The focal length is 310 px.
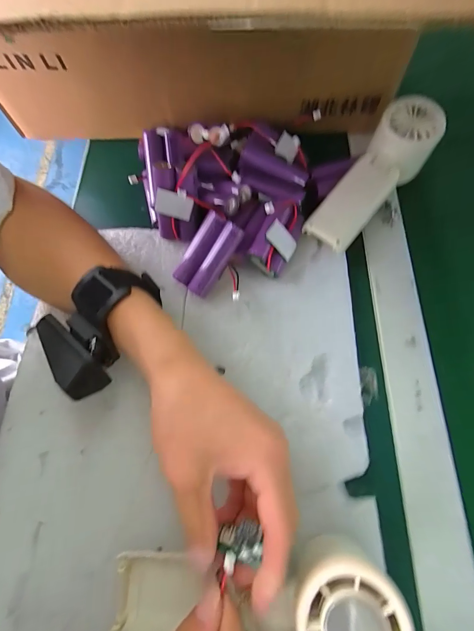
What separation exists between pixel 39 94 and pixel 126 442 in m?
0.348

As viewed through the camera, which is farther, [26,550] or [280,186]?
[280,186]

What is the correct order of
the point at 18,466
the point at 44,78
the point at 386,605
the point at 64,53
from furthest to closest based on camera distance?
the point at 44,78
the point at 64,53
the point at 18,466
the point at 386,605

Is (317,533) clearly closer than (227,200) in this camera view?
Yes

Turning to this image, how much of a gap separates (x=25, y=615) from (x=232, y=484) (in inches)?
6.12

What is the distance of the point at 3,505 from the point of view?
0.710 feet

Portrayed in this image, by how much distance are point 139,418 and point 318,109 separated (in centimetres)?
33.6

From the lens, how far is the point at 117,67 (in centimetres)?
27.0

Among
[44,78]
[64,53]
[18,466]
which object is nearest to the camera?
[18,466]

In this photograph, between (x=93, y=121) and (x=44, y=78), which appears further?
(x=93, y=121)

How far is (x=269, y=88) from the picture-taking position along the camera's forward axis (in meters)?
0.282

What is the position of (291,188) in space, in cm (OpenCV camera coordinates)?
(5.1, -11.9, 28.7)

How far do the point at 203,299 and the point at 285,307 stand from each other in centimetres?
7.3

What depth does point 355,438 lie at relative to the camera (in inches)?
9.10

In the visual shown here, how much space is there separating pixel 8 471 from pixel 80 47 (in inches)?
13.37

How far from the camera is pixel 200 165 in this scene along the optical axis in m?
0.298

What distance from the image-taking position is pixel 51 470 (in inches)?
8.95

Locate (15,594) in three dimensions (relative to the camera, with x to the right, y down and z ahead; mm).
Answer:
(-145, 182, 200)

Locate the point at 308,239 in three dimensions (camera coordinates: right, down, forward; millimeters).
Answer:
(68, -72, 289)

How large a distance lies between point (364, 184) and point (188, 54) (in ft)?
0.607

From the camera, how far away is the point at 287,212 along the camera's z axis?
279mm

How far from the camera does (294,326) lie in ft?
0.854

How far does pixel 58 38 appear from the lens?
24.8 centimetres
